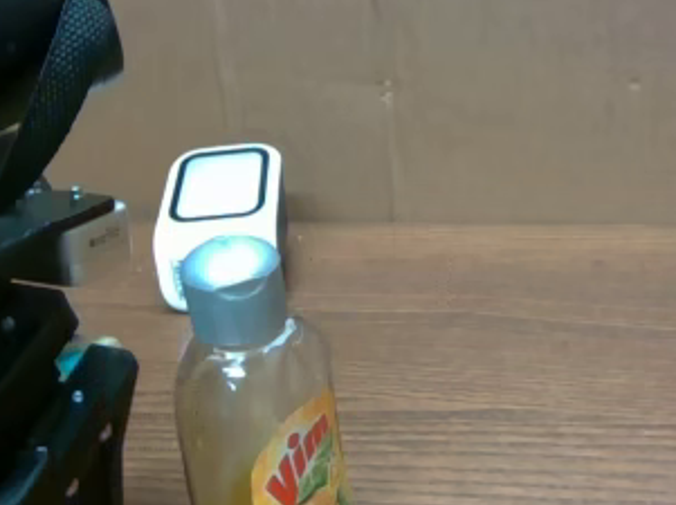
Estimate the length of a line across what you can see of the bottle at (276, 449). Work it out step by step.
True size ≈ 5.1 cm
Endpoints: (186, 464), (339, 440)
Size in pixels = sqrt((339 - 186)^2 + (464 - 440)^2) = 155 px
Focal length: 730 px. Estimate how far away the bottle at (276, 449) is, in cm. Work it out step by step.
Distance from the camera = focal length * true size / size in pixels = 730 * 5.1 / 155 = 24.0 cm
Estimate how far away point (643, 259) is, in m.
0.539
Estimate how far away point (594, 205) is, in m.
0.593
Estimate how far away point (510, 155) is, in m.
0.593
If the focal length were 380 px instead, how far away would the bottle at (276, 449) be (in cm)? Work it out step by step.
Distance from the camera = focal length * true size / size in pixels = 380 * 5.1 / 155 = 12.5 cm
